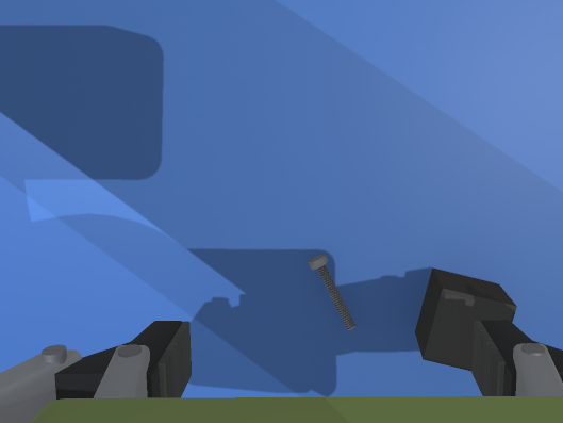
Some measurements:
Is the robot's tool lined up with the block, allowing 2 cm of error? no
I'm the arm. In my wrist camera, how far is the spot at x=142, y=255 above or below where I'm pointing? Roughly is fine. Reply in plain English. Roughly 1 cm up.
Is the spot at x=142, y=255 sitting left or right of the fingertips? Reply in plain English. For the spot at x=142, y=255, it's left.
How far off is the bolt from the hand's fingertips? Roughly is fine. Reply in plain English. Distance is 4 cm.
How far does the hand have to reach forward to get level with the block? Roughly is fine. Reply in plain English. Roughly 2 cm.
